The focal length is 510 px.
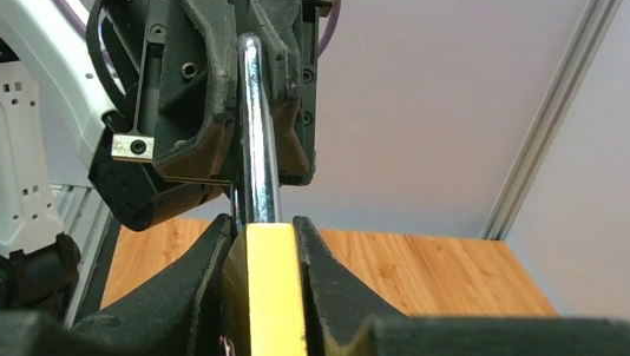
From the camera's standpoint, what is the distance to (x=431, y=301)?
0.801 m

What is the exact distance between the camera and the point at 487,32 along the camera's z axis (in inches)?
31.75

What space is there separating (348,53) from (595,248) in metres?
0.477

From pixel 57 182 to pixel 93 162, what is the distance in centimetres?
60.2

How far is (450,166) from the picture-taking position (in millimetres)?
932

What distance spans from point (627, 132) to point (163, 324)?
82.9 cm

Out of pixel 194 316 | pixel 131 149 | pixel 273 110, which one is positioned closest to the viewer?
pixel 194 316

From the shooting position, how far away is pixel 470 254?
3.050ft

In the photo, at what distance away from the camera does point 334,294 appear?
0.290ft

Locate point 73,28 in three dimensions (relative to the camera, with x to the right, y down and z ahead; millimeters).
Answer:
(-173, -107, 351)

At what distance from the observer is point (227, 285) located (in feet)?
0.336

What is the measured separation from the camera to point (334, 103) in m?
0.833

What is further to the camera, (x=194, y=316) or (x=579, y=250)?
(x=579, y=250)

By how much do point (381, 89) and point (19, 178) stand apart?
0.553 meters

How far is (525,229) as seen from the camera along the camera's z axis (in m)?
0.949

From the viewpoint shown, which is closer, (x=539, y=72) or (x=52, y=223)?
(x=52, y=223)

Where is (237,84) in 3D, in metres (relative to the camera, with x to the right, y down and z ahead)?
(-0.022, -0.026, 0.140)

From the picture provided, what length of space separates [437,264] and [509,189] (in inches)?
8.44

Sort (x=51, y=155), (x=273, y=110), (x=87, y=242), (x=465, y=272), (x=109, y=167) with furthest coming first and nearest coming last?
1. (x=465, y=272)
2. (x=51, y=155)
3. (x=87, y=242)
4. (x=109, y=167)
5. (x=273, y=110)

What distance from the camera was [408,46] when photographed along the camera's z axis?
80.0 cm

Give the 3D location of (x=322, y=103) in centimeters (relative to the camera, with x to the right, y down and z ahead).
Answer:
(1.2, -12.3, 83.0)

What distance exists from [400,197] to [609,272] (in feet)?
1.135

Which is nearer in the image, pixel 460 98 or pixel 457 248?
pixel 460 98
